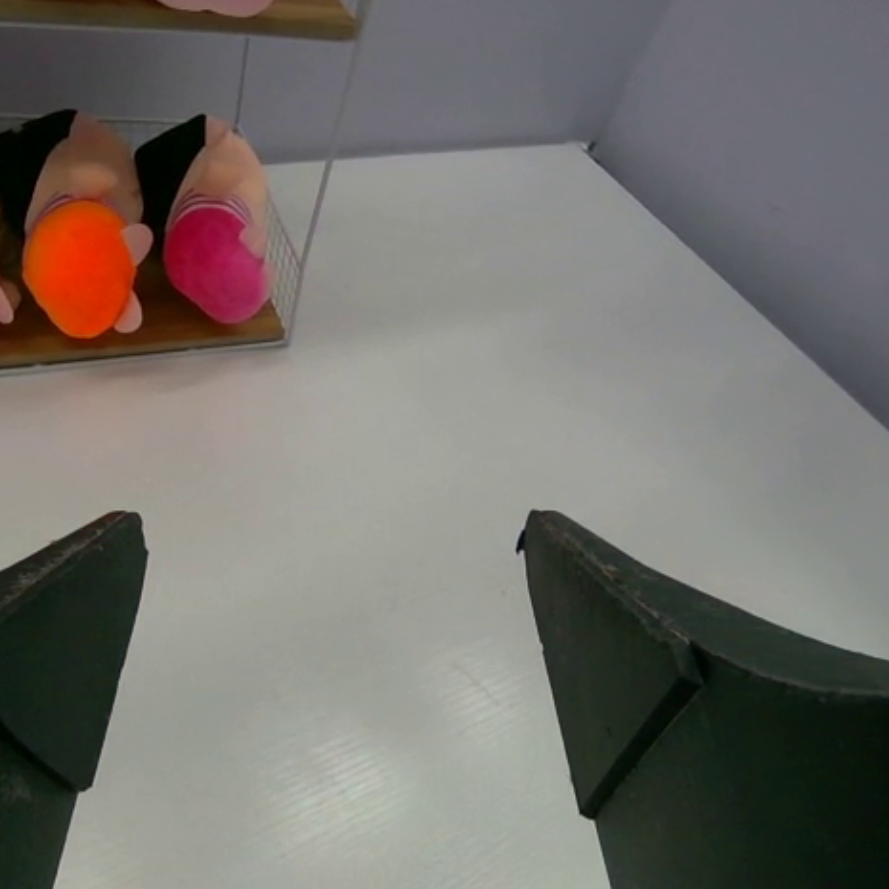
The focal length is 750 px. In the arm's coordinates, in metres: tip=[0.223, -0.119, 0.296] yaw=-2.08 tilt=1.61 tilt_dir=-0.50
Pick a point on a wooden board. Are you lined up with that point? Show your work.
Wooden board: at (308, 10)
Where the gripper would land if lowered vertically: (214, 863)
Gap right in the picture ≈ -0.016 m (measured parallel to the ground, though from here the point appears right of the landing spot)
Gap up in the picture ≈ 0.365 m
Picture right, in the arm's axes = (cos(yaw), sin(yaw)) = (cos(-2.08), sin(-2.08)) = (-0.487, -0.873)
Picture up, in the arm's axes = (-sin(yaw), cos(yaw)) = (0.873, -0.487)
Move = gap right × picture right + gap up × picture up = -0.016 × (-0.487, -0.873) + 0.365 × (0.873, -0.487) = (0.326, -0.164) m
Target = tip + move = (0.223, -0.119) + (0.326, -0.164) = (0.549, -0.283) m
Length of the move = √(0.326² + (-0.164)²) = 0.365 m
Lined up (within 0.02 m)? 0.365 ≥ 0.02, so no
